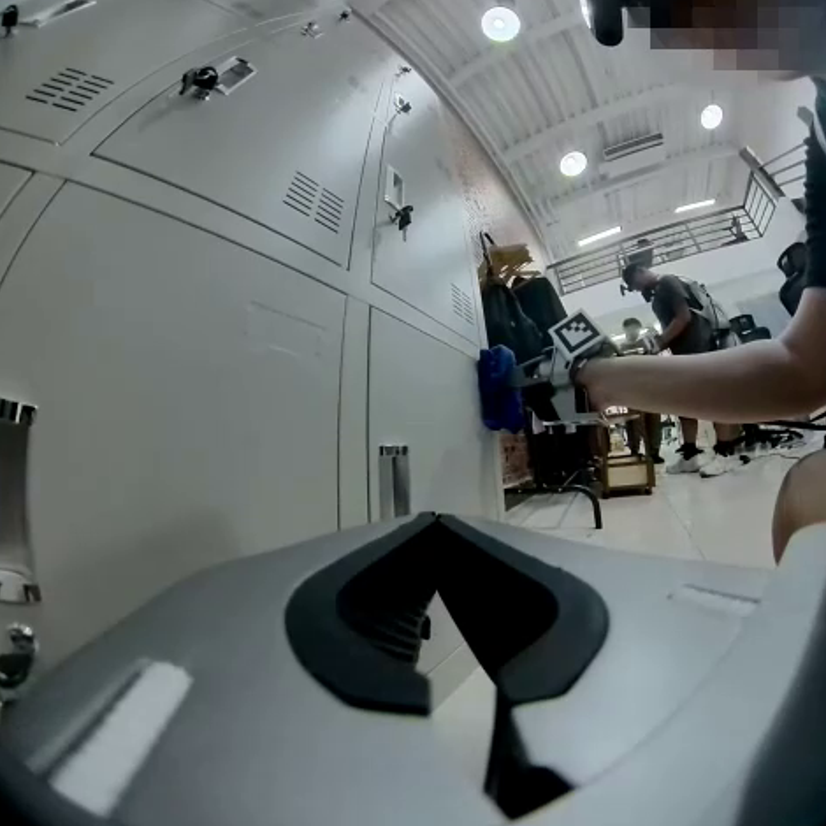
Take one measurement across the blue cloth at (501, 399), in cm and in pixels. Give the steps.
Actual size ~ 14.1 cm
Edges: (496, 347), (504, 429)
Size in pixels = sqrt((504 - 496)**2 + (429 - 347)**2) = 82 px
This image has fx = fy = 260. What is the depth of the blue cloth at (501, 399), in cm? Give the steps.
Distance = focal length * actual size / size in pixels = 260 * 14.1 / 82 = 44.7 cm
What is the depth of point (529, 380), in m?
0.409
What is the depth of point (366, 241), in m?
0.291
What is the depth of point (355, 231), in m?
0.279
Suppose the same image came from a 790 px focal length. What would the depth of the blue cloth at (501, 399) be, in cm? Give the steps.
Distance = focal length * actual size / size in pixels = 790 * 14.1 / 82 = 135.8 cm
